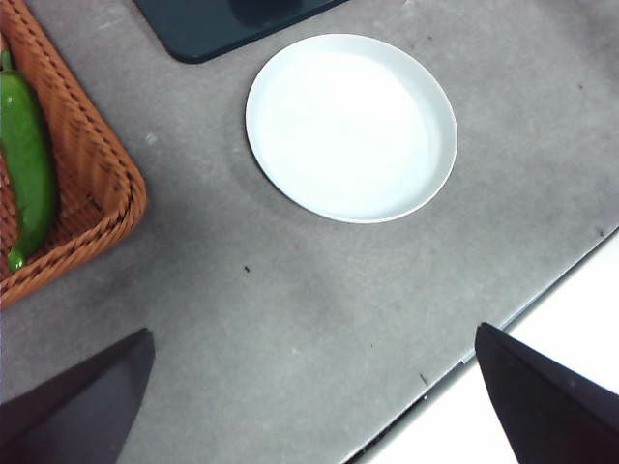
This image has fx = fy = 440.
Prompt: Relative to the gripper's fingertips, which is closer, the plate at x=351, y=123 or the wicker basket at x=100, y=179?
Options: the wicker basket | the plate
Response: the wicker basket

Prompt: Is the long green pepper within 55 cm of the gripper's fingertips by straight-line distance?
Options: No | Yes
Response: Yes

